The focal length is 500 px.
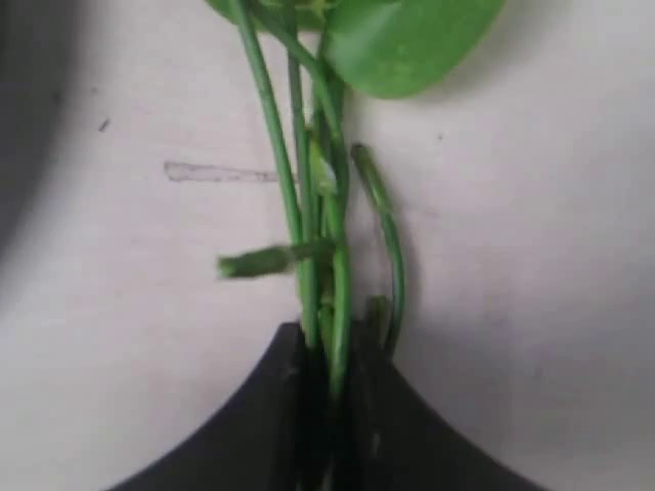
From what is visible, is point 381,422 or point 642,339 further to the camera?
point 642,339

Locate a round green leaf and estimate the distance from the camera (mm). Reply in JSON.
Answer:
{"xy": [409, 37], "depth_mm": 95}

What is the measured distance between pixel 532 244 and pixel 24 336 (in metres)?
0.112

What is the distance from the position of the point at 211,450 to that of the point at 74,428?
55 mm

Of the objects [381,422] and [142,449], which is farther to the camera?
[142,449]

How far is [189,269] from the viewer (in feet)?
0.354

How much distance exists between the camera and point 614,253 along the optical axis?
0.398 feet

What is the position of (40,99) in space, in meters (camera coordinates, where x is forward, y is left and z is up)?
(0.098, 0.055, 0.024)

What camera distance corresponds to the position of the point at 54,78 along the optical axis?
0.321 feet

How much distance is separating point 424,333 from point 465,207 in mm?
31

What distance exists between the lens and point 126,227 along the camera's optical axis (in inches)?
4.11

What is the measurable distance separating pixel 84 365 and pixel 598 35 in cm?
13.5

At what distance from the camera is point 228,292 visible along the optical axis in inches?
4.33

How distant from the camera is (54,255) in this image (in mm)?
102

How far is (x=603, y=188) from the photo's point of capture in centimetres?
12.1

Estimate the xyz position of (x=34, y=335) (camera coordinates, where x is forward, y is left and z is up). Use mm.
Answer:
(103, 59, -22)

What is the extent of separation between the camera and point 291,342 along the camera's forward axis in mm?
102

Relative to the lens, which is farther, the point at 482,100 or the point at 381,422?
the point at 482,100
